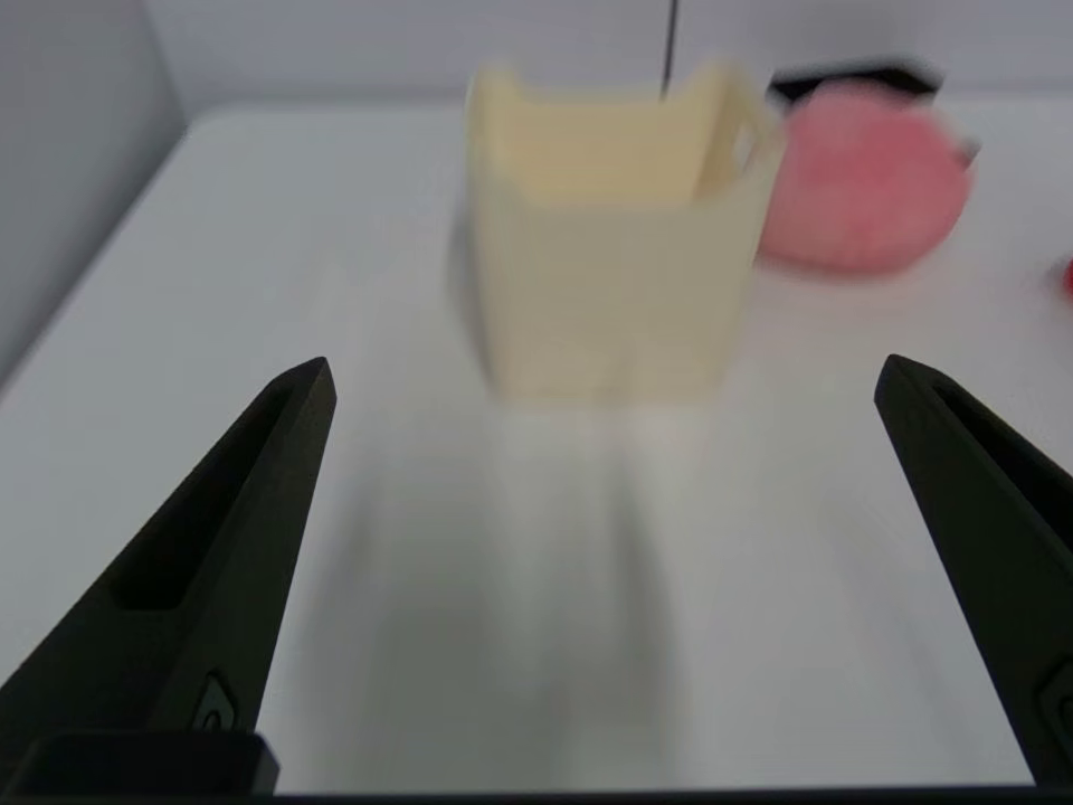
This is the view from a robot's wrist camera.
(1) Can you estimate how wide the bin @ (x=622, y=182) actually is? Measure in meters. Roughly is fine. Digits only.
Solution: 0.11
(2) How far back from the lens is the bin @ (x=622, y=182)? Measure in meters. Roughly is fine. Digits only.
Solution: 0.35
